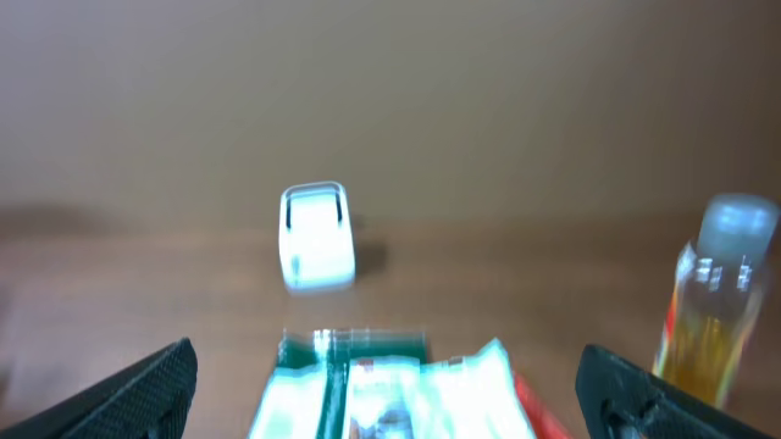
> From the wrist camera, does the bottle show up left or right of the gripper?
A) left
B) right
B
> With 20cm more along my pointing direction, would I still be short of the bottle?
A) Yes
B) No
B
